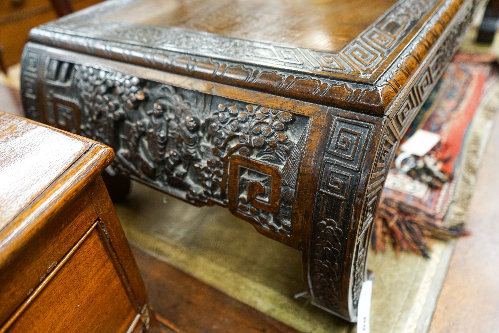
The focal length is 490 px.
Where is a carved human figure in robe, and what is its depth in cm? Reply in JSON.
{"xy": [156, 133], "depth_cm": 76.6}
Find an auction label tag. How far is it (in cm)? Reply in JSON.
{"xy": [420, 143], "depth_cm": 106.7}
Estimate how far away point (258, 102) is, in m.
0.676
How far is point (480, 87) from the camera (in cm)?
125.1
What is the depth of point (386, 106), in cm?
60.5
